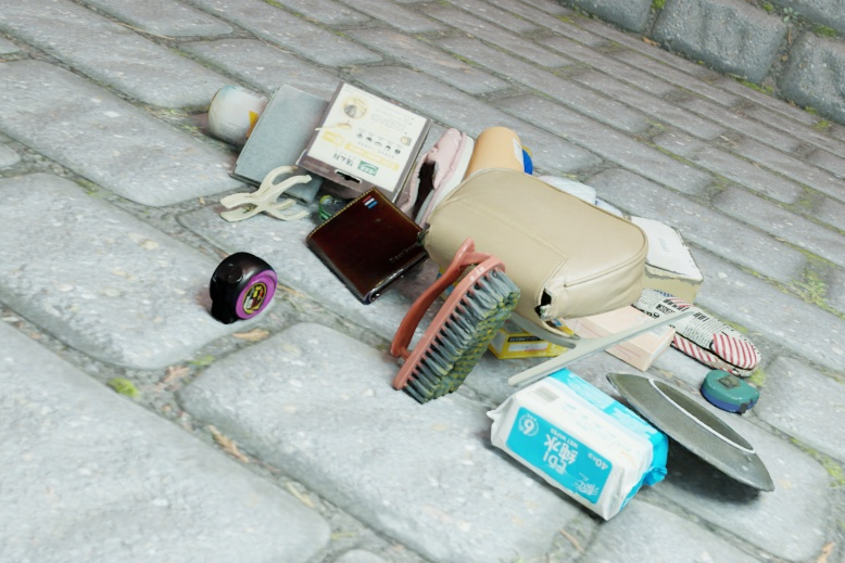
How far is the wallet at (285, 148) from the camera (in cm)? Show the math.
Endpoints: (288, 84), (253, 183)
Physical size: about 12.0 cm
Size in pixels = sqrt((288 - 253)^2 + (183 - 84)^2) = 105 px
Focal length: about 1000 px
Distance from the camera = focal length * physical size / size in pixels = 1000 * 12.0 / 105 = 114.3 cm
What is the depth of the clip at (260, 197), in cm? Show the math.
Endpoints: (219, 214), (308, 212)
Physical size: about 9.5 cm
Size in pixels = sqrt((308 - 219)^2 + (214 - 212)^2) = 89 px
Distance from the camera = focal length * physical size / size in pixels = 1000 * 9.5 / 89 = 106.7 cm
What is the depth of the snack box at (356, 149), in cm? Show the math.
Endpoints: (399, 105), (350, 197)
Physical size: about 11.6 cm
Size in pixels = sqrt((399 - 350)^2 + (197 - 105)^2) = 104 px
Distance from the camera = focal length * physical size / size in pixels = 1000 * 11.6 / 104 = 111.5 cm
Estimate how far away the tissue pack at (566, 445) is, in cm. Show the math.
Endpoints: (512, 393), (650, 485)
Physical size: about 13.7 cm
Size in pixels = sqrt((650 - 512)^2 + (485 - 393)^2) = 166 px
Distance from the camera = focal length * physical size / size in pixels = 1000 * 13.7 / 166 = 82.5 cm
